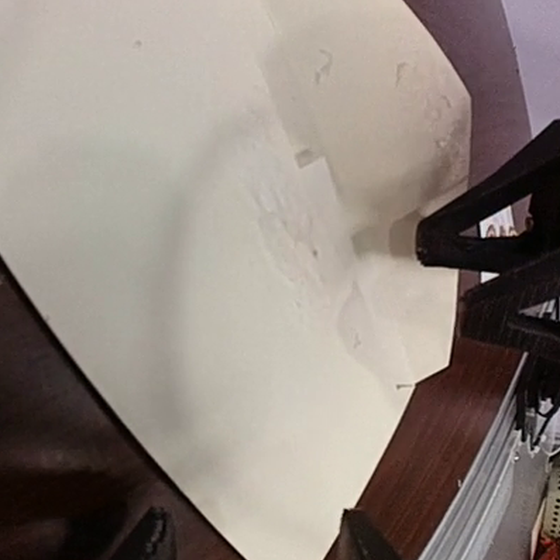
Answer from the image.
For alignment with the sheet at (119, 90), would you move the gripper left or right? Left
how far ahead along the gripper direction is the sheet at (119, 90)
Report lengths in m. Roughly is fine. 0.04 m
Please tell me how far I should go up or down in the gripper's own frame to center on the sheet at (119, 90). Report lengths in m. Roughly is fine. 0.09 m up
